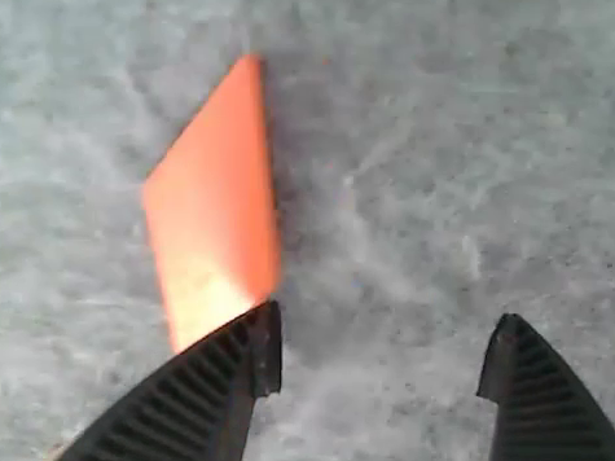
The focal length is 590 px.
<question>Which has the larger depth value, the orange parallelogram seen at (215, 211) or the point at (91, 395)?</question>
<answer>The point at (91, 395).</answer>
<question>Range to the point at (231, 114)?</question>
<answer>117 millimetres.</answer>
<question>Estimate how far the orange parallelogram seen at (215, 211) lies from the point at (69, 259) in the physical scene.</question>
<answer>38 millimetres.</answer>
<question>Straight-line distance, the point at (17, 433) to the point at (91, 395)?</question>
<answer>25 millimetres.</answer>
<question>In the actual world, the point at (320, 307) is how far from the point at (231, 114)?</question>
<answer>47 millimetres.</answer>
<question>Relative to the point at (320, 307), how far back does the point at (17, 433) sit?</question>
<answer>20 millimetres.</answer>
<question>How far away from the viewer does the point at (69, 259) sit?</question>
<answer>135 millimetres.</answer>
